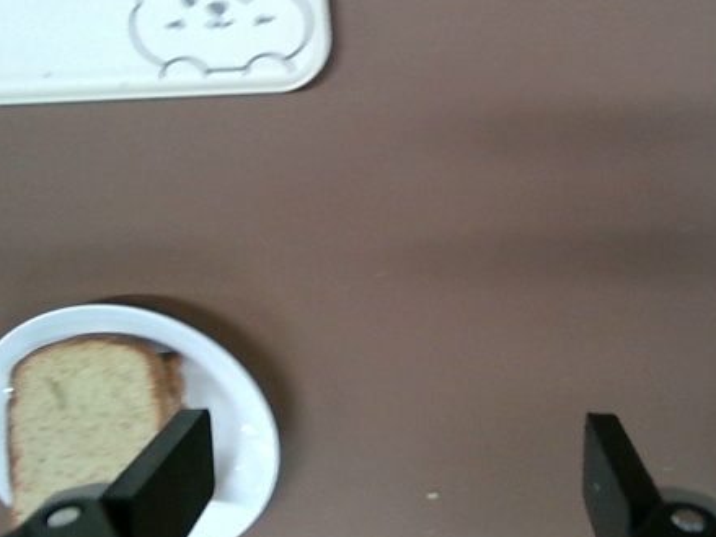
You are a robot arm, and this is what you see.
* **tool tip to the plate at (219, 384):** 34.4 centimetres
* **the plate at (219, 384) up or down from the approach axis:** down
